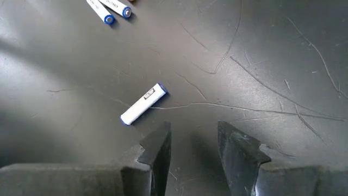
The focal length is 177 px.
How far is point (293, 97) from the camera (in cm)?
11.6
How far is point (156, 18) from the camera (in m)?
0.17
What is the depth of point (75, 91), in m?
0.18
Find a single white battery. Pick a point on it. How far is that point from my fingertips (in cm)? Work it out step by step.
Where the fingertips would meet: at (192, 129), depth ≈ 10.9 cm
Single white battery: at (143, 103), depth ≈ 14.0 cm
Ahead = object depth - fingertip depth = 14.0 - 10.9 = 3.1 cm
Right of the fingertips ≈ -3.6 cm
Down from the fingertips ≈ -1.5 cm
Total distance = sqrt(ahead^2 + right^2 + down^2) = sqrt(3.1^2 + (-3.6)^2 + (-1.5)^2) = 5.0 cm
